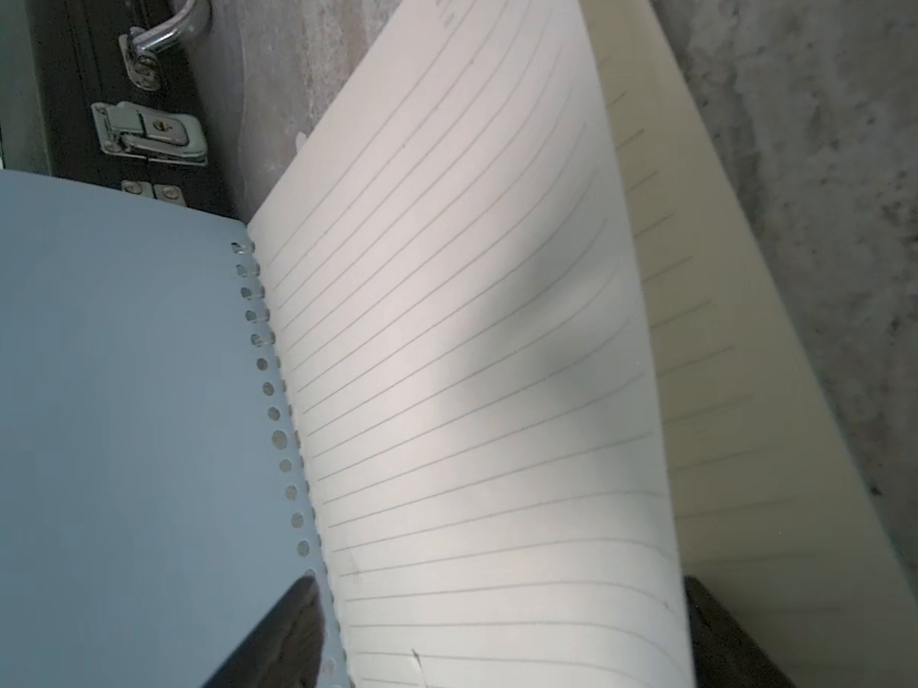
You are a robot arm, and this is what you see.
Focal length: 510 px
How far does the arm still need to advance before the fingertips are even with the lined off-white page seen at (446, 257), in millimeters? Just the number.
68

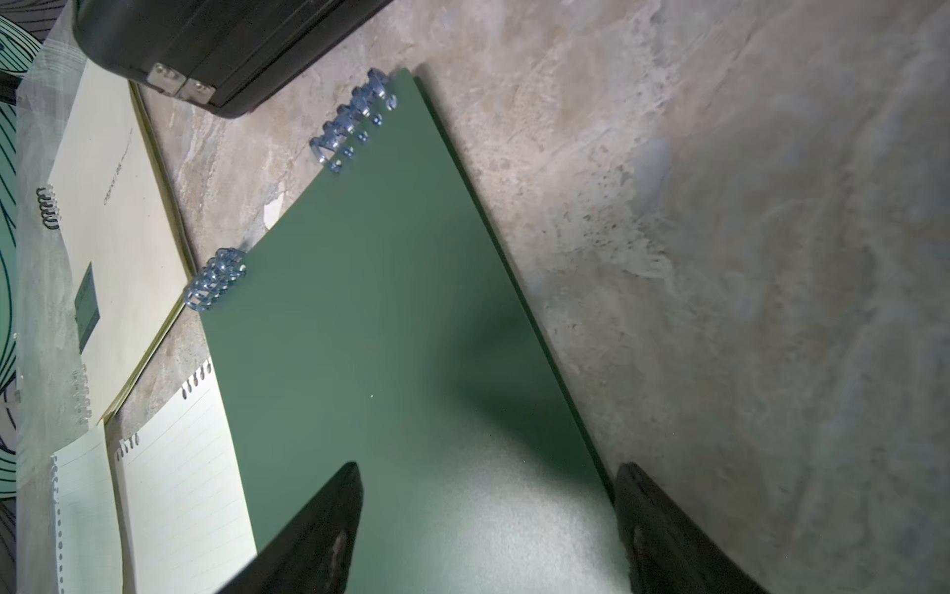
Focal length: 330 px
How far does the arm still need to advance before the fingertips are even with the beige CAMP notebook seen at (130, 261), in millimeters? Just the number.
179

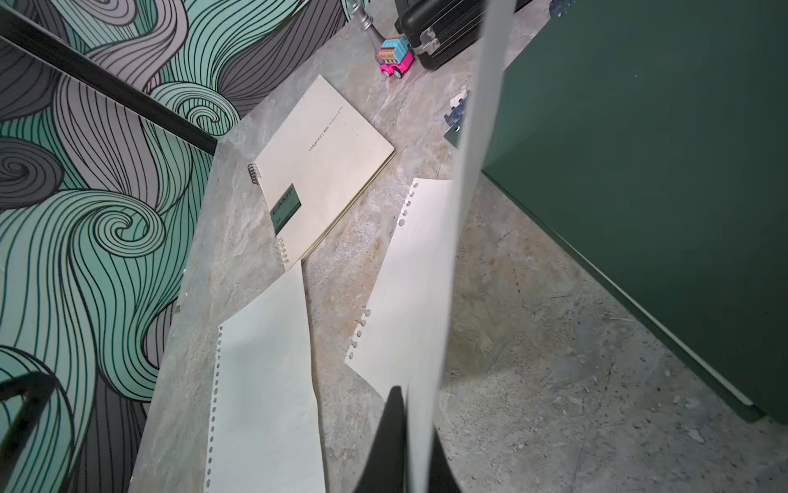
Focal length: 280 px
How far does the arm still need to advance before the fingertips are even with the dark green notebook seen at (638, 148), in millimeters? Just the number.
126

